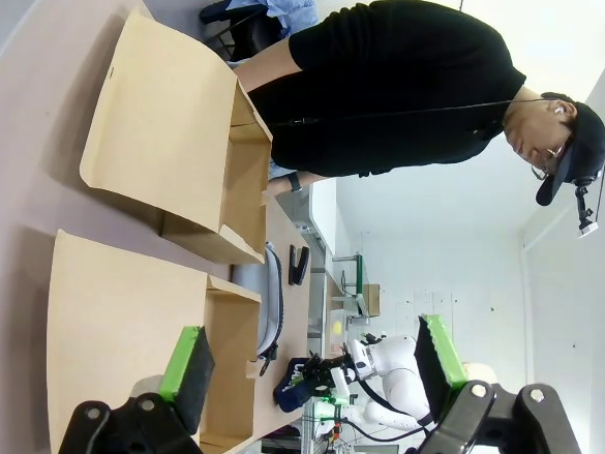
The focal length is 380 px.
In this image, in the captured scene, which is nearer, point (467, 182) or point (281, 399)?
point (281, 399)

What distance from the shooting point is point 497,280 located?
3339 millimetres

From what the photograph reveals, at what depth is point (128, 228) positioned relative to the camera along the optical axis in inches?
16.01

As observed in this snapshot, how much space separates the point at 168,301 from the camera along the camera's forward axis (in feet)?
1.190

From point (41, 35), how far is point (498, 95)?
75.9 centimetres

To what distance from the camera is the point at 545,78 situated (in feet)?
7.431

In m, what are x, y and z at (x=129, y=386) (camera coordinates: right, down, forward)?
(-0.160, 0.147, 0.300)

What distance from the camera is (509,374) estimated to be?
2915 millimetres

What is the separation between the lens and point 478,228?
11.652 feet

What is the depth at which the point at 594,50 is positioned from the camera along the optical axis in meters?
1.878

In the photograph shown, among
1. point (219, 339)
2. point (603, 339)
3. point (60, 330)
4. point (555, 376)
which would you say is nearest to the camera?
point (60, 330)

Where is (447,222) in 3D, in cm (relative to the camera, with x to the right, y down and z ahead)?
(144.3, -4.2, 355.1)

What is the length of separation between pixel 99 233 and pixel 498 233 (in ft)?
12.810

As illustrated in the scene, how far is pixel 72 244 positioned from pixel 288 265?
795 mm

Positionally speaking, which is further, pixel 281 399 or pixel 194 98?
pixel 281 399

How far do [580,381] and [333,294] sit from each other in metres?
2.043

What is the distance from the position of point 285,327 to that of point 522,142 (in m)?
0.750

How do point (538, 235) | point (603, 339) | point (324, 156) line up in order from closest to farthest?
point (324, 156) → point (603, 339) → point (538, 235)

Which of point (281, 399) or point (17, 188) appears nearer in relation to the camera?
point (17, 188)

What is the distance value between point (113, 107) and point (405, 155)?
0.625 m

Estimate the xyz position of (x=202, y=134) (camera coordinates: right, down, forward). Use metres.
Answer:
(-0.124, -0.114, 0.444)

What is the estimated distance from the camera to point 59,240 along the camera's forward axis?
0.257m

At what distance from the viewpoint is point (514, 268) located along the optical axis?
131.87 inches
